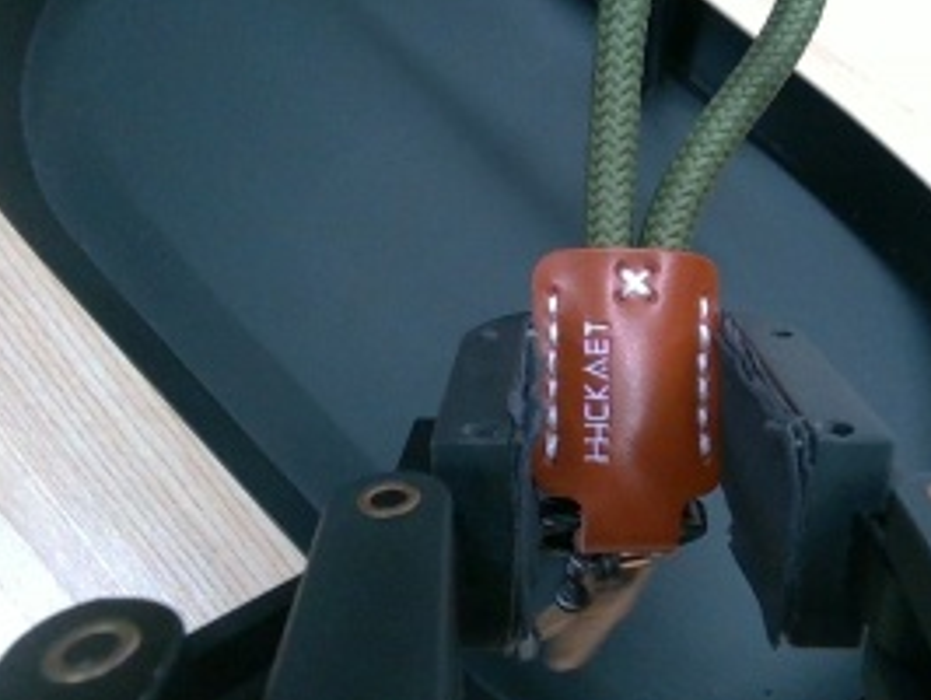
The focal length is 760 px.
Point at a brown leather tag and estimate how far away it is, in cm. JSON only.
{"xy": [621, 299], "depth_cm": 9.1}
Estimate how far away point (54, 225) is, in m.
0.201
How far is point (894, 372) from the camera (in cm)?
19.0
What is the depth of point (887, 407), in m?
0.188
